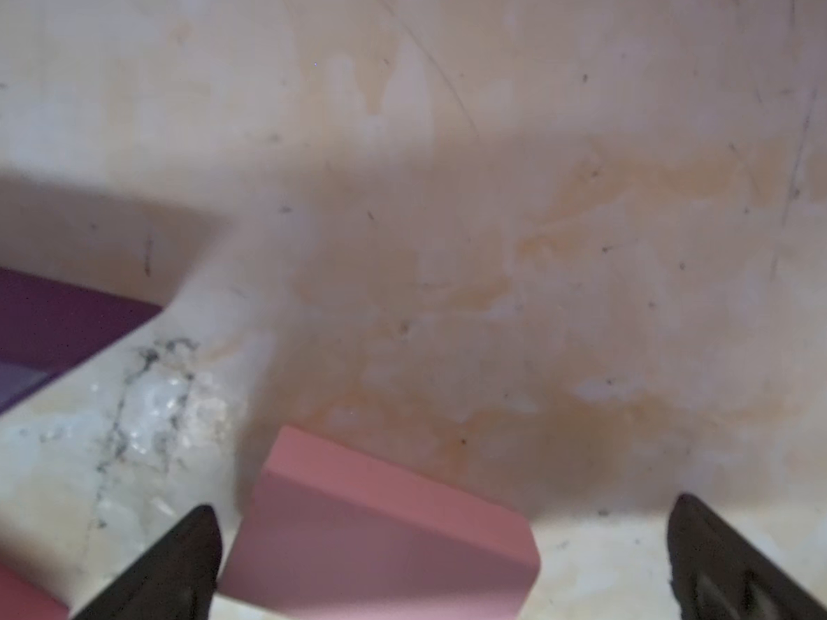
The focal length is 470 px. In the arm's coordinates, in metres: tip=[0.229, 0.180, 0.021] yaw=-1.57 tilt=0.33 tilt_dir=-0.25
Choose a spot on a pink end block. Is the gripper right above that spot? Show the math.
Pink end block: at (366, 551)
Where the gripper would land: (436, 541)
Offset right in the image ≈ -0.014 m
Offset up in the image ≈ 0.000 m
Image right, in the arm's axes = (cos(yaw), sin(yaw)) = (cos(-1.57), sin(-1.57)) = (0.001, -1.000)
Image up, in the arm's axes = (-sin(yaw), cos(yaw)) = (1.000, 0.001)
Move = offset right × image right + offset up × image up = -0.014 × (0.001, -1.000) + 0.000 × (1.000, 0.001) = (0.000, 0.014) m
New position = tip + move = (0.229, 0.180) + (0.000, 0.014) = (0.229, 0.194) m
Length of the move = √(0.000² + 0.014²) = 0.014 m
Lined up (within 0.02 m)? 0.014 < 0.02, so yes
